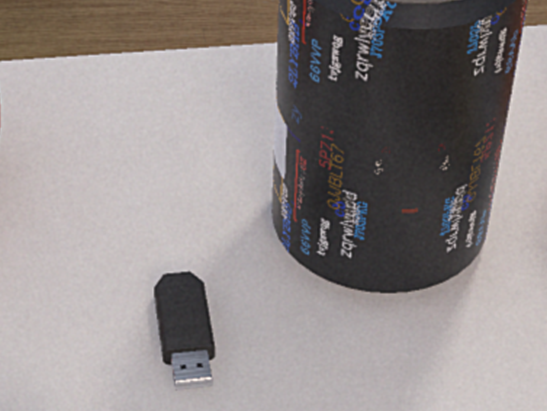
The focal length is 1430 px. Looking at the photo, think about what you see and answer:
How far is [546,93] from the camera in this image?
22.65 inches

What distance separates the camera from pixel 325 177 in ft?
1.509

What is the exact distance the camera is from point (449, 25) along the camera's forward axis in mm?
411

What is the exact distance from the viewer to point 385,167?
0.448 metres

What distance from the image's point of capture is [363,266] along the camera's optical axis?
47.9 centimetres

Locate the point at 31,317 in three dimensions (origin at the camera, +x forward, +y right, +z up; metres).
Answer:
(0.483, -0.082, -0.038)

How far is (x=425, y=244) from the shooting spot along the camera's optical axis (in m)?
0.473

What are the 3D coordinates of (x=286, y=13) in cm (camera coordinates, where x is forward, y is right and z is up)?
(43.8, 0.4, 5.9)

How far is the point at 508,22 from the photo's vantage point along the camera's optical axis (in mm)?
424

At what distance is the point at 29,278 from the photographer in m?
0.496
